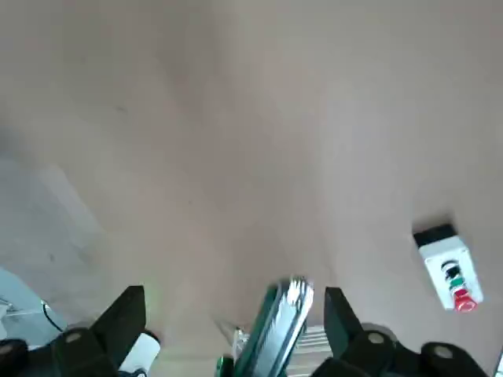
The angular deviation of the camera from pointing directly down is 33°.
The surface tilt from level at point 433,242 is 86°.
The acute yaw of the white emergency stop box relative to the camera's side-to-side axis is 59°.
